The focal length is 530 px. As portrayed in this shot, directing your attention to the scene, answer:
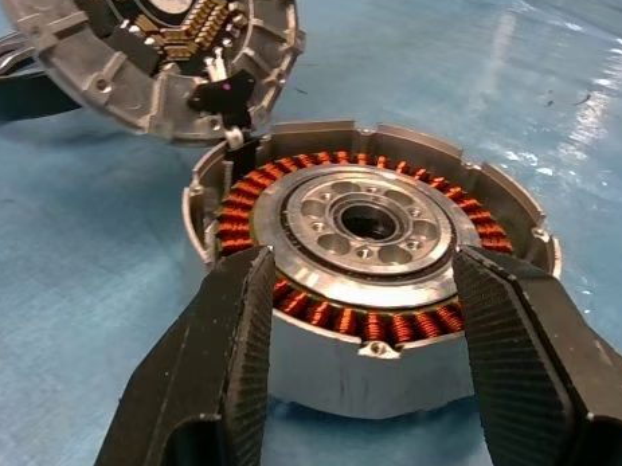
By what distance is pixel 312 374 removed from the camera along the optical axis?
0.356 feet

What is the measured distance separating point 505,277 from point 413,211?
0.190 feet

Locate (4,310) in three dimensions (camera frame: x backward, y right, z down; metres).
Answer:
(-0.132, -0.077, 0.020)

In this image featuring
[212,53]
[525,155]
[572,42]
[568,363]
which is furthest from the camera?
[572,42]

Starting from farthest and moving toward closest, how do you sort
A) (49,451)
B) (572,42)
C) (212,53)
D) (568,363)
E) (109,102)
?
1. (572,42)
2. (212,53)
3. (109,102)
4. (49,451)
5. (568,363)

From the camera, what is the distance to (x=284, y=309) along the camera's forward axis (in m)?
0.12

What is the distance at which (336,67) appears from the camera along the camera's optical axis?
29.6 centimetres

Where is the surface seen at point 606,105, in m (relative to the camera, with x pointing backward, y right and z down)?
(-0.316, 0.182, -0.079)

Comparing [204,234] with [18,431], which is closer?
[18,431]

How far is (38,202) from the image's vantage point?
168 millimetres

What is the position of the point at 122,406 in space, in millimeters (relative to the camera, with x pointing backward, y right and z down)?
(-65, -23, 22)

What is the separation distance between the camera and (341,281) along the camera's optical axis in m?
0.12

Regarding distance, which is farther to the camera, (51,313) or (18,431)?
(51,313)

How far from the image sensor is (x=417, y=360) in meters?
0.10

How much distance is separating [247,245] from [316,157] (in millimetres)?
48

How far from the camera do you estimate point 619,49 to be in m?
0.43

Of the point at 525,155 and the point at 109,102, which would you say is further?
the point at 525,155

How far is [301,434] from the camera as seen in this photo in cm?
11.9

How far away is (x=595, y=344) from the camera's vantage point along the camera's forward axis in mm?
68

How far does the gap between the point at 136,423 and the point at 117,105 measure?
0.301 feet

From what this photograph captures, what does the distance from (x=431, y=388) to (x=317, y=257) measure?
40mm

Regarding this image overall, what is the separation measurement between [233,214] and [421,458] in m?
0.07

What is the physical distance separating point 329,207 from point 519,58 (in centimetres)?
28.9
